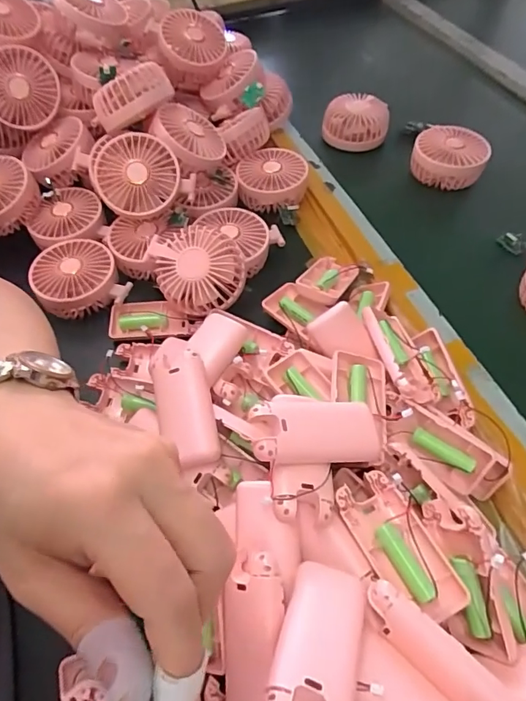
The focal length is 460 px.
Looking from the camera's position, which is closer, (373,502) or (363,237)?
(373,502)

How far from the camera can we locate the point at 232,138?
1.820 feet

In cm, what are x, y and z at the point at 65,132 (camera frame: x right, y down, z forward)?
(-23.6, -26.1, 52.1)

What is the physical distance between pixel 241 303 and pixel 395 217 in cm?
26.5

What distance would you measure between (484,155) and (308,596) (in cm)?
53.5

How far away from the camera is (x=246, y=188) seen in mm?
551

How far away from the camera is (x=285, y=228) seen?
56.0cm

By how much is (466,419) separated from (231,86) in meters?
0.475

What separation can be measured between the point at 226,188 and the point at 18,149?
27.3 cm

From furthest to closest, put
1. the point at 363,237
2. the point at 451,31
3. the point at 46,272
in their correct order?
the point at 451,31 → the point at 363,237 → the point at 46,272

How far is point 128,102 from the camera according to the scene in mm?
469

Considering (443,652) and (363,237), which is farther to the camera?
(363,237)

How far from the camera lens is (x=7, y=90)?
50.8cm

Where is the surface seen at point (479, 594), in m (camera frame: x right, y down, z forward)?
(0.137, 0.156, 0.319)

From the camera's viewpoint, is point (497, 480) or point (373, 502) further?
point (497, 480)

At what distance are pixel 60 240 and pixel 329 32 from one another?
0.743 meters

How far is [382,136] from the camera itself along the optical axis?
637 mm

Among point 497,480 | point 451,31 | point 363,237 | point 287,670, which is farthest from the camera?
point 451,31

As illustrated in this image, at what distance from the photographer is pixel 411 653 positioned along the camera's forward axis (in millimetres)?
295

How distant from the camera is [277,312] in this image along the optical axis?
47.0cm

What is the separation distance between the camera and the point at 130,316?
0.473m

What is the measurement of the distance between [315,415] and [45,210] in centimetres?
38.7

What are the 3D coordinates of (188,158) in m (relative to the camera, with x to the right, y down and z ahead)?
(-0.083, -0.211, 0.491)
